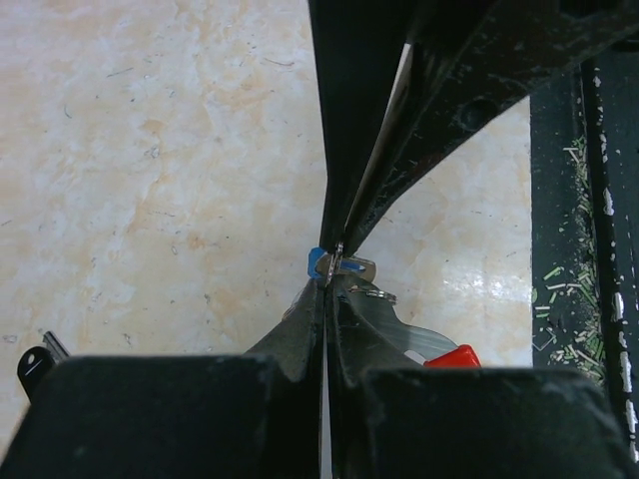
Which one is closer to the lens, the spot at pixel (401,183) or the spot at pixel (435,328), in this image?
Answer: The spot at pixel (401,183)
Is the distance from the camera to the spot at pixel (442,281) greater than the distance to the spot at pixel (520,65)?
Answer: Yes
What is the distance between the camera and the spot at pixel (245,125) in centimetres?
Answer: ~29.2 cm
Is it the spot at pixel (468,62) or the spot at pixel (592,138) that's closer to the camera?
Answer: The spot at pixel (468,62)
